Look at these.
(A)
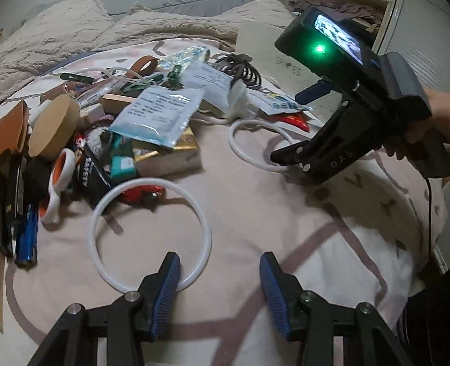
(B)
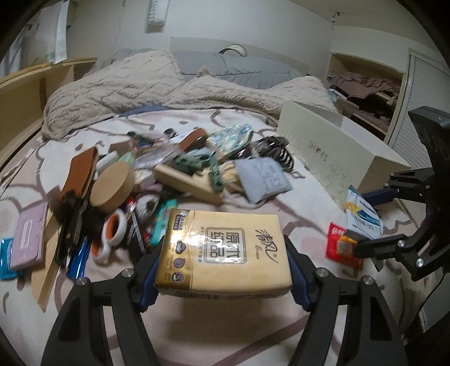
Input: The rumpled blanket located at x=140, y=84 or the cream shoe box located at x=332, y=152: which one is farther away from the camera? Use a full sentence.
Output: Between the rumpled blanket located at x=140, y=84 and the cream shoe box located at x=332, y=152, the greater distance from the camera belongs to the rumpled blanket.
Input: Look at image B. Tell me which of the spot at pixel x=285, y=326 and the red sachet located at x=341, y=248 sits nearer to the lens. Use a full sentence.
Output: In the comparison between the spot at pixel x=285, y=326 and the red sachet located at x=341, y=248, the closer to the camera is the spot at pixel x=285, y=326.
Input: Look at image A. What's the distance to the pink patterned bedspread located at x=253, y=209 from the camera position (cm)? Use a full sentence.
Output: The pink patterned bedspread located at x=253, y=209 sits 14.7 centimeters from the camera.
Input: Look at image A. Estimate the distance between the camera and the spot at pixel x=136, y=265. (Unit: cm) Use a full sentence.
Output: Looking through the camera, the spot at pixel x=136, y=265 is about 10.7 centimeters away.
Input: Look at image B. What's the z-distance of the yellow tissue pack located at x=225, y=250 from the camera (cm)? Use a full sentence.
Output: The camera is separated from the yellow tissue pack located at x=225, y=250 by 8.4 centimeters.
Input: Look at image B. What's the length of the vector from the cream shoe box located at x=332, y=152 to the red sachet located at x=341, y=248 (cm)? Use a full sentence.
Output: Measured point to point, the cream shoe box located at x=332, y=152 and the red sachet located at x=341, y=248 are 16.9 centimeters apart.
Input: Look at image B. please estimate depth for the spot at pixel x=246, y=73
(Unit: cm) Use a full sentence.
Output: The distance between the lens and the spot at pixel x=246, y=73 is 76.9 centimeters.
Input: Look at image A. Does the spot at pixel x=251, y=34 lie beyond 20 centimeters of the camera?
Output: Yes.
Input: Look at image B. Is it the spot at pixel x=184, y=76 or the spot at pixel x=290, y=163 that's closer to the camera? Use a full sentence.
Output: Measured from the camera, the closer of the spot at pixel x=184, y=76 and the spot at pixel x=290, y=163 is the spot at pixel x=290, y=163.
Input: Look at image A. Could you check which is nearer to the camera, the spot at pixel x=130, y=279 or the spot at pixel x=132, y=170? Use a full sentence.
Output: Out of the spot at pixel x=130, y=279 and the spot at pixel x=132, y=170, closest to the camera is the spot at pixel x=130, y=279.
